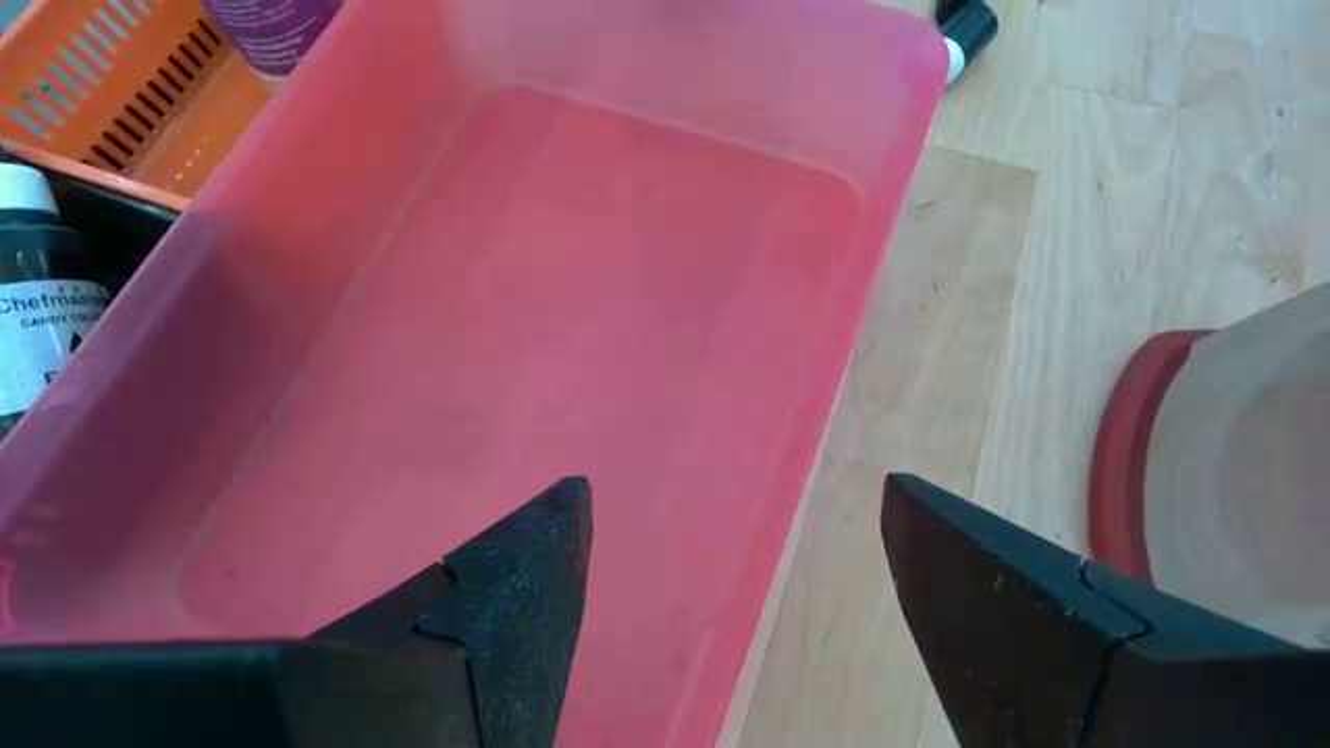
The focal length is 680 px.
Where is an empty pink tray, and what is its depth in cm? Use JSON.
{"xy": [522, 354], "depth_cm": 23.9}
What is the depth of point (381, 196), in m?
0.251
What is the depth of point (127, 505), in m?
0.196
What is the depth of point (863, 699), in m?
0.193
